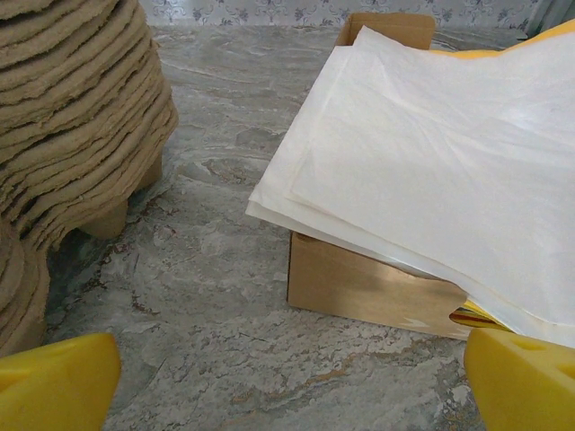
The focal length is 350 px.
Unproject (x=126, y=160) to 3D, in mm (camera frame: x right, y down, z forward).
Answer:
(-71, -24, 153)

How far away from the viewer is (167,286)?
6.89 inches

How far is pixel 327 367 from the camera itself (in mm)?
150

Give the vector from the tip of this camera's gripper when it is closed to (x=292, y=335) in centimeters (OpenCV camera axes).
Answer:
(0.1, 1.9, 6.6)

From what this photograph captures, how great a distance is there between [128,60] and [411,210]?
130 millimetres

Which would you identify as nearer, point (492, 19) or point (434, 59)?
point (434, 59)

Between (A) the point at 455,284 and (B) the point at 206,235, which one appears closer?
(A) the point at 455,284

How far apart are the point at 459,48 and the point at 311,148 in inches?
10.86

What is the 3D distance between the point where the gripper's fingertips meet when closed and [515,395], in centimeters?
5.1

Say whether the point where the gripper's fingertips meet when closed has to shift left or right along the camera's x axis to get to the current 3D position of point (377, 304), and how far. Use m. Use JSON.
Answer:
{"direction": "right", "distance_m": 0.035}

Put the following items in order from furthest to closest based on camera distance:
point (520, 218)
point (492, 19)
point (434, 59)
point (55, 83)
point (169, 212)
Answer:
point (492, 19), point (434, 59), point (169, 212), point (520, 218), point (55, 83)

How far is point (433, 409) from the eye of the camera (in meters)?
0.140

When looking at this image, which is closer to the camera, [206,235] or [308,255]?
[308,255]

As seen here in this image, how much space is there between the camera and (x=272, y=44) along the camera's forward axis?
0.342 m

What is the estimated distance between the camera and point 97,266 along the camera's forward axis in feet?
0.599

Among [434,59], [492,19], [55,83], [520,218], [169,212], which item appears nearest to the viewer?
[55,83]

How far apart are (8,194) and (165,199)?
0.094 metres

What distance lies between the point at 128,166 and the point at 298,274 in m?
0.089

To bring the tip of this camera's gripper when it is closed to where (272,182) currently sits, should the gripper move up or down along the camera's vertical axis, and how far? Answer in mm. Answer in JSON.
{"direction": "up", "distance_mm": 47}

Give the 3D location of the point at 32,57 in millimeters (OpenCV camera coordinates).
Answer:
(-79, -49, 107)

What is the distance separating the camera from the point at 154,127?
168mm

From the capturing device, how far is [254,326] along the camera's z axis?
162mm

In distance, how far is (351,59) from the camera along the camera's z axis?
0.214 m

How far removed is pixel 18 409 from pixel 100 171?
0.099 metres

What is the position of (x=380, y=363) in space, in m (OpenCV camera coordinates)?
(0.040, 0.064, 0.151)

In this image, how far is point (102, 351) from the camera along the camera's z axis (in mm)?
87

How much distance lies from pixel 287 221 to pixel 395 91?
131 millimetres
